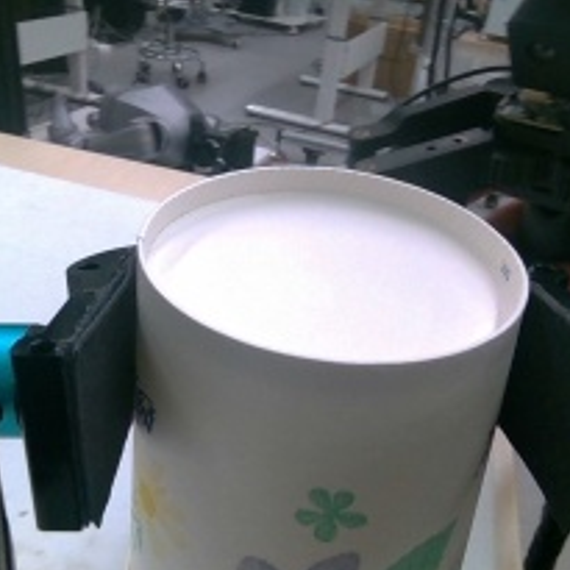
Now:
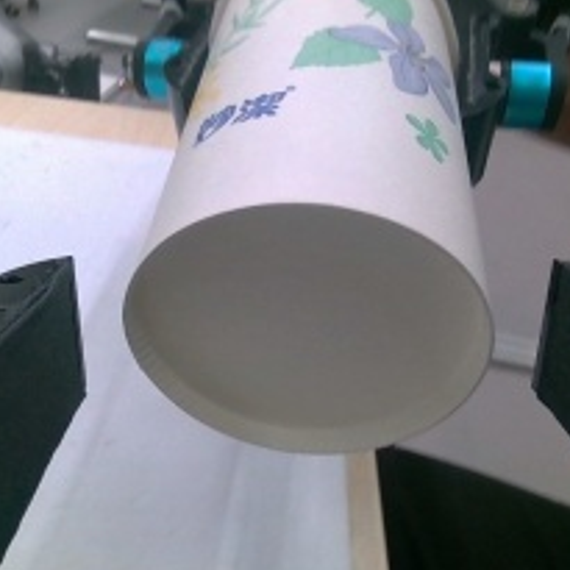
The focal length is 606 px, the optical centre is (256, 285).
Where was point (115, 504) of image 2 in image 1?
out of view
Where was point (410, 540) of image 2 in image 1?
out of view
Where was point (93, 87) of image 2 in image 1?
[247, 156]
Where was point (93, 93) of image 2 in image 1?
[247, 161]
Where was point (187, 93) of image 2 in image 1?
hidden
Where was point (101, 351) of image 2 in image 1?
hidden
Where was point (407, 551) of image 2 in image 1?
out of view
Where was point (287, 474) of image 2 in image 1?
out of view
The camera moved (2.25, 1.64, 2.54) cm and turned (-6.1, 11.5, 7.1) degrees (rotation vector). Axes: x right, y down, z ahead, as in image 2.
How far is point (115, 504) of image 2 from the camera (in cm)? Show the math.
Match in image 1: out of view, so can't triangulate
Depth ~ 22.4 cm
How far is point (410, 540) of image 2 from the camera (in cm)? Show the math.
Match in image 1: out of view, so can't triangulate
Depth ~ 32.8 cm
